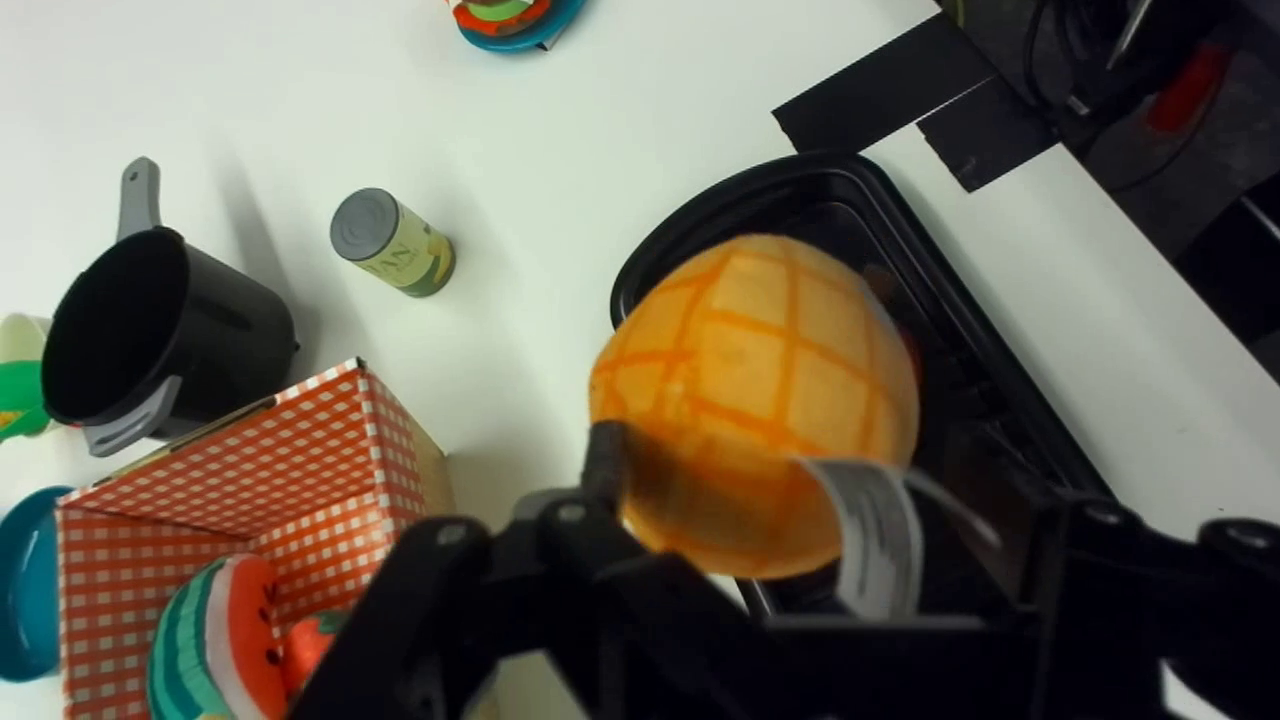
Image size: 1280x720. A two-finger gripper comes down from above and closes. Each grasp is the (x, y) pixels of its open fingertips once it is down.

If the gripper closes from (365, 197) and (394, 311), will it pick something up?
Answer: Yes

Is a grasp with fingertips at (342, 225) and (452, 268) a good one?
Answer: Yes

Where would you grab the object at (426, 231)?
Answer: [[364, 291], [427, 199]]

